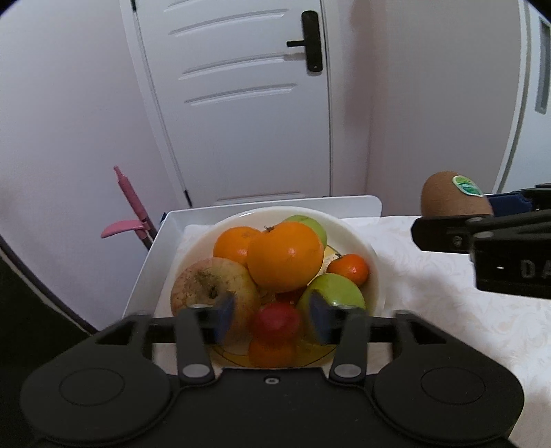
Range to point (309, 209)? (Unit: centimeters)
around 29.0cm
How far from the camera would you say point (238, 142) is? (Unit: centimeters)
around 113.6cm
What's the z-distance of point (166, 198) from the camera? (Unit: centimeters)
around 122.5cm
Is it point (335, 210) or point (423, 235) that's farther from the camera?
point (335, 210)
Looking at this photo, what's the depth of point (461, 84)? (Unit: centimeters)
around 36.2cm
